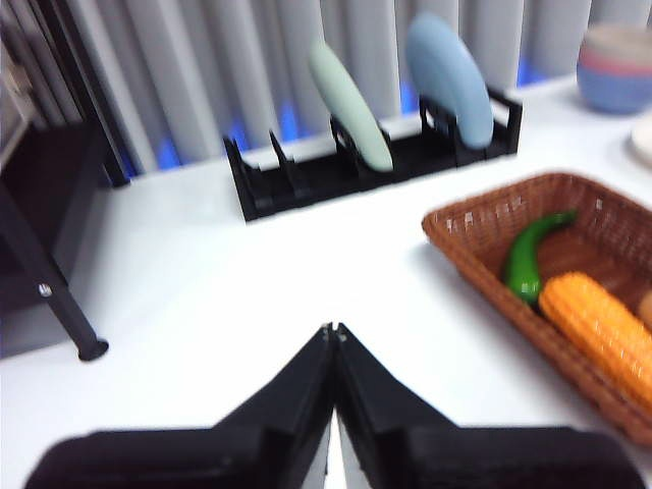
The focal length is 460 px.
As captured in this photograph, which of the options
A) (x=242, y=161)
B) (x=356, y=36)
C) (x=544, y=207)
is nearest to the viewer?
(x=544, y=207)

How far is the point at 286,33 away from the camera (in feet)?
2.462

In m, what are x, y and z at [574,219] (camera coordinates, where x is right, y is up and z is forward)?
(0.252, 0.027, 0.487)

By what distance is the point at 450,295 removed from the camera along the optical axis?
18.49 inches

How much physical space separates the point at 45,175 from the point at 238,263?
0.251 meters

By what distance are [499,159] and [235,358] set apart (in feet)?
1.569

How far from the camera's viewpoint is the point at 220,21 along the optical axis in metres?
0.712

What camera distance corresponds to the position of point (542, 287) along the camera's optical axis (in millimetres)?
400

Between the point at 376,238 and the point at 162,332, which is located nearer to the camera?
the point at 162,332

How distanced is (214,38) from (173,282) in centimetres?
41.9

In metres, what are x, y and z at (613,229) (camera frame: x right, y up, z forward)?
(0.280, 0.015, 0.465)

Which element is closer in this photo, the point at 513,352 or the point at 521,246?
the point at 513,352

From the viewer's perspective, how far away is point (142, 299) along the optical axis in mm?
519

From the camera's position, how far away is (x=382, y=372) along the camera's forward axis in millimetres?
98

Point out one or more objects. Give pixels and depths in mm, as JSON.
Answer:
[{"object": "basket", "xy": [480, 246], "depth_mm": 492}]

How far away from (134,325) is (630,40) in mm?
835

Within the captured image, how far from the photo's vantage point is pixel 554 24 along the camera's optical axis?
2.839 feet

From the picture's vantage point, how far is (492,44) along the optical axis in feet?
2.784
